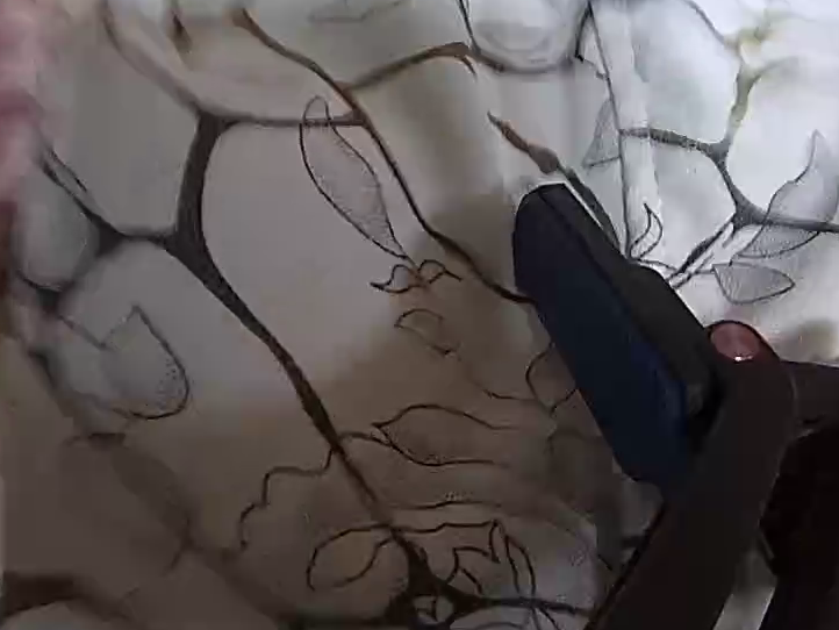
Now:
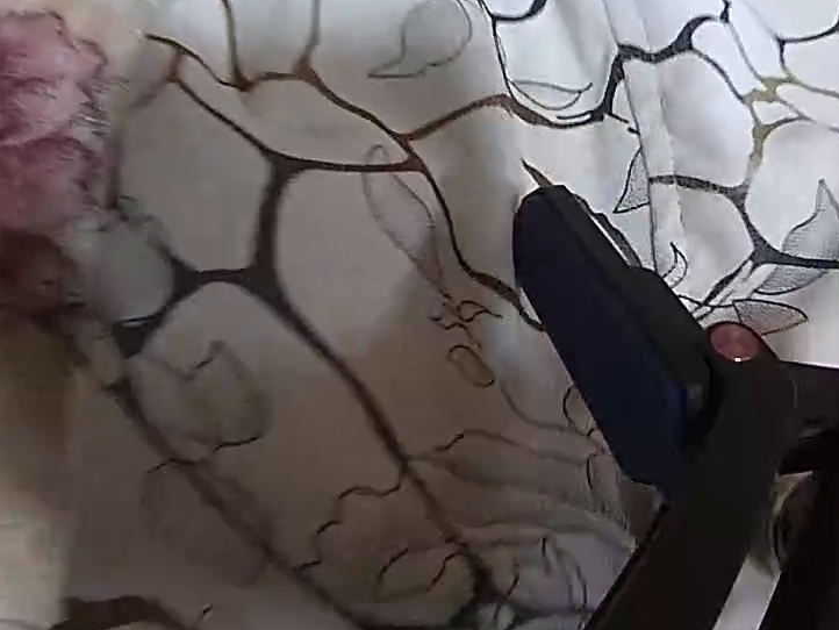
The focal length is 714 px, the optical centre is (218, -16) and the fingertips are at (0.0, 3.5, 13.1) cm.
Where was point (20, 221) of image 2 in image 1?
out of view
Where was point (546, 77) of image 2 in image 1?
[512, 21]
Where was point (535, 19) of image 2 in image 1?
out of view
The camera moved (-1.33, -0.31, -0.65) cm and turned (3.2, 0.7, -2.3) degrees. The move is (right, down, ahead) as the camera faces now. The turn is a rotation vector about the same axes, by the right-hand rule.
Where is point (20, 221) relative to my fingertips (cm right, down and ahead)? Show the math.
Same point in image 1: out of view, so can't triangulate
Depth: about 17.8 cm
Right of the camera: about -5.3 cm
Down from the camera: about 6.3 cm
From the fingertips = (right, down, depth) - fingertips = (-5.3, 6.3, 17.8) - (0.0, 3.5, 13.1) = (-5.3, 2.8, 4.7) cm
Would closing now pinch that exact spot? no
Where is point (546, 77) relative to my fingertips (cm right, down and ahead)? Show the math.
Same point in image 1: (512, 21)
Lens distortion: too large to triangulate
Depth: about 14.0 cm
Right of the camera: about 7.0 cm
Down from the camera: about 2.0 cm
From the fingertips = (right, down, depth) - fingertips = (7.0, 2.0, 14.0) - (0.0, 3.5, 13.1) = (7.0, -1.5, 0.9) cm
Would closing now pinch that exact spot? no
